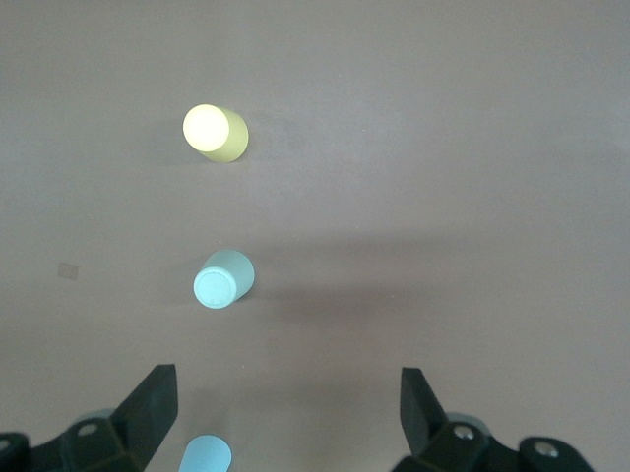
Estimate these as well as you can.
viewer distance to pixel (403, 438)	61.0 cm.
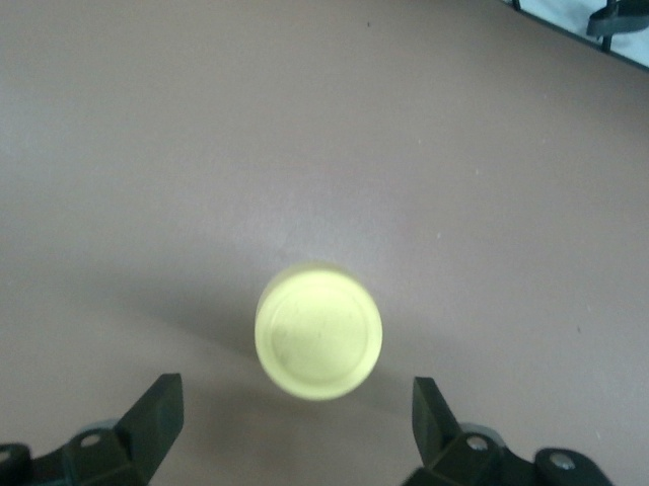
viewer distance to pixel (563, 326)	26.1 cm.
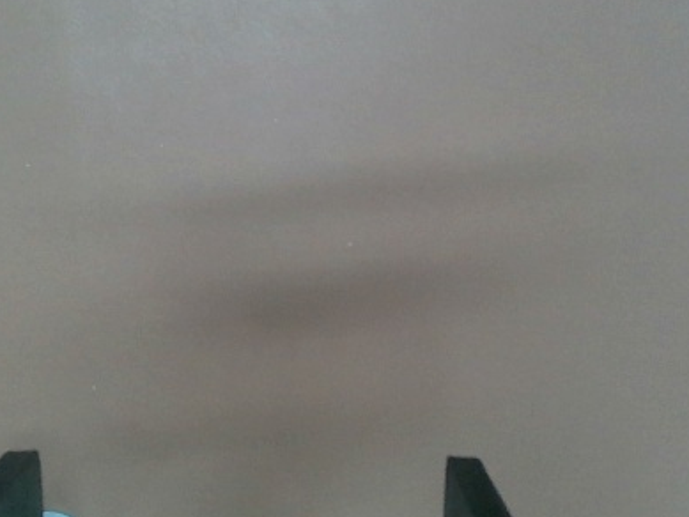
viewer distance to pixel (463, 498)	13.8 cm.
